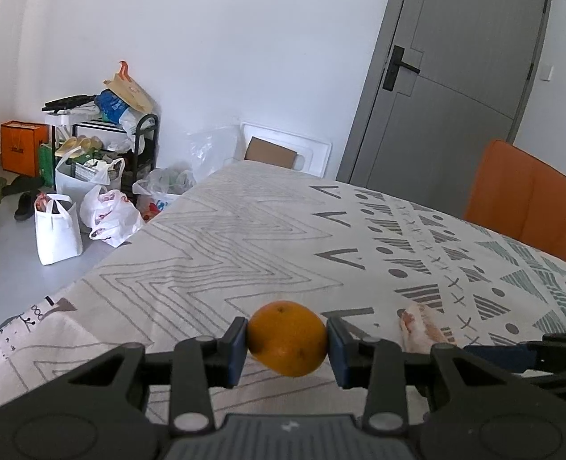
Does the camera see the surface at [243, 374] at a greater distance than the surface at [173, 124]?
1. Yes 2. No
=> 2. No
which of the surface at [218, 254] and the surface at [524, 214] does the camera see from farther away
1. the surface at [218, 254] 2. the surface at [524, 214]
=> 2. the surface at [524, 214]
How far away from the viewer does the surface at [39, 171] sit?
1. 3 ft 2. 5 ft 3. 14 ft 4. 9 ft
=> 2. 5 ft
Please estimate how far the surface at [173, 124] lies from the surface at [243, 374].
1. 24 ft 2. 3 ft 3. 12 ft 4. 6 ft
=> 4. 6 ft
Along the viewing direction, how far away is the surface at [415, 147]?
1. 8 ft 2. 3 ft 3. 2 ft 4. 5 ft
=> 4. 5 ft
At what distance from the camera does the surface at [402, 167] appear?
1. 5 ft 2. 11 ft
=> 1. 5 ft
